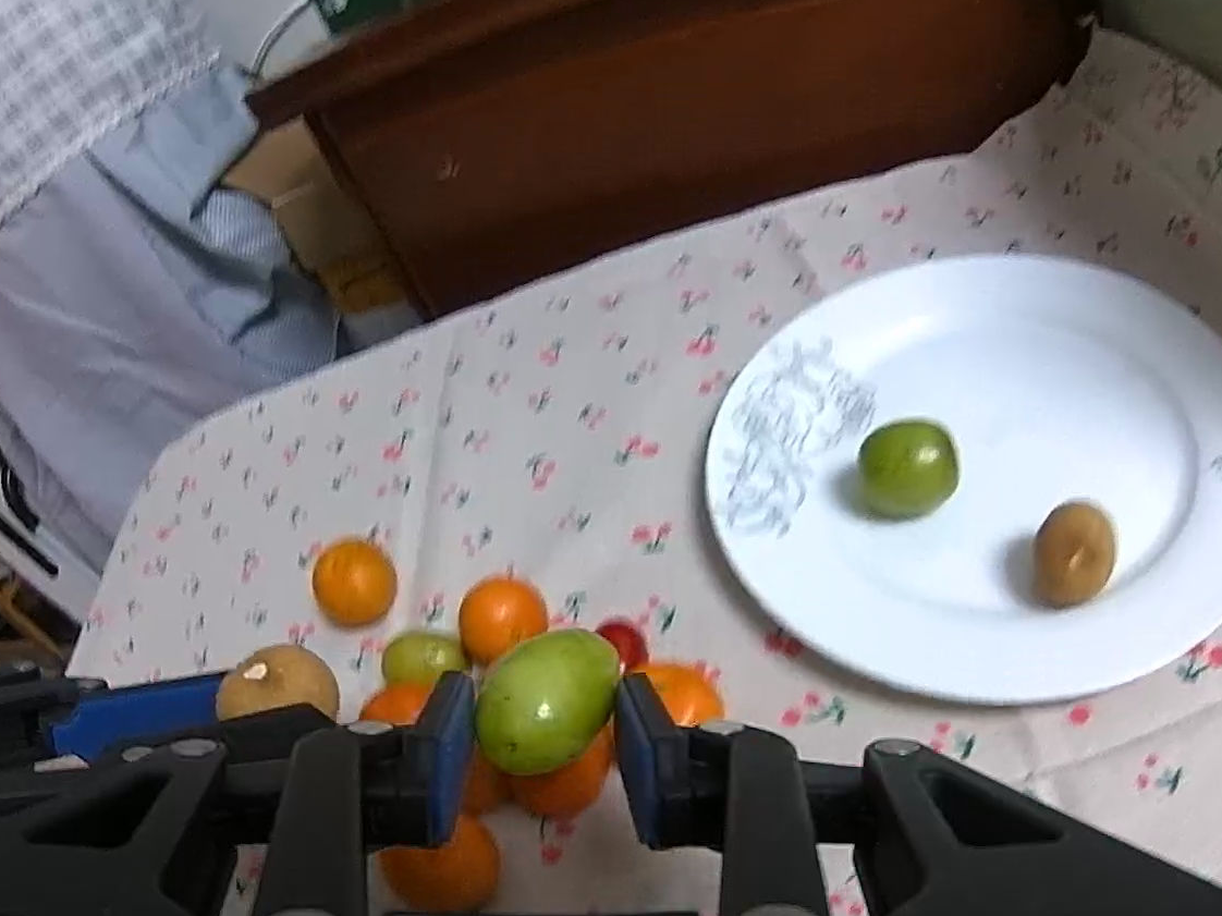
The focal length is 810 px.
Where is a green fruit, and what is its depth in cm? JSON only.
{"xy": [547, 695], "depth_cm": 14.0}
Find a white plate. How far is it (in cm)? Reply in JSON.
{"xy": [1067, 380], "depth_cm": 25.1}
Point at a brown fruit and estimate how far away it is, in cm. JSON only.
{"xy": [1073, 542], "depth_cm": 18.8}
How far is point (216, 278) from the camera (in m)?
0.651
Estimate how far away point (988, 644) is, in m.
0.198
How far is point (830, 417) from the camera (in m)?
0.288
